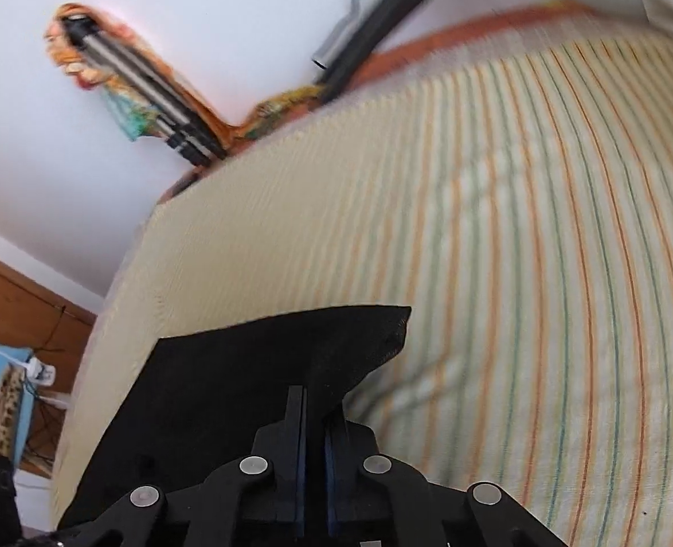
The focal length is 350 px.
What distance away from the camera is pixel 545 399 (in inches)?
3.61

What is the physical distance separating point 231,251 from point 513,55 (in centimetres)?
26.5

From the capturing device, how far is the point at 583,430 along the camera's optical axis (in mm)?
79

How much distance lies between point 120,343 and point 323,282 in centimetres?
27.5

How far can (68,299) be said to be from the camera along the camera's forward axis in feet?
3.969

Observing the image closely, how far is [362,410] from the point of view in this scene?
0.420ft

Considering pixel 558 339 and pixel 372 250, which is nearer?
pixel 558 339

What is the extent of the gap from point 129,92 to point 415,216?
397mm

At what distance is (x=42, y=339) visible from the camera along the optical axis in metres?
1.041

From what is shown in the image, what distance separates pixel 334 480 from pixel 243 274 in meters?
0.183

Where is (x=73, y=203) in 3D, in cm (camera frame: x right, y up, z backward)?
(-64.9, 19.3, -68.9)

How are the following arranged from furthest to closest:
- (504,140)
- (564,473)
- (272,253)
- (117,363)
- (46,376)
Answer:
(46,376) > (117,363) > (272,253) > (504,140) > (564,473)

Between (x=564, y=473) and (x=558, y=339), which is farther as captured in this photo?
(x=558, y=339)

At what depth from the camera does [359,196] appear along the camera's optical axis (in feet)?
0.681

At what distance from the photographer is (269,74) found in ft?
1.235

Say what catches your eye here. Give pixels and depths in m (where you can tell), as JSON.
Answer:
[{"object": "black garment", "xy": [235, 382]}, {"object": "tripod", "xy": [148, 86], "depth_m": 0.349}]

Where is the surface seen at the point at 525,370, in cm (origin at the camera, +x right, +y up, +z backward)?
(6.3, -3.0, -10.1)

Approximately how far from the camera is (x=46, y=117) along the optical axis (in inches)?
17.29
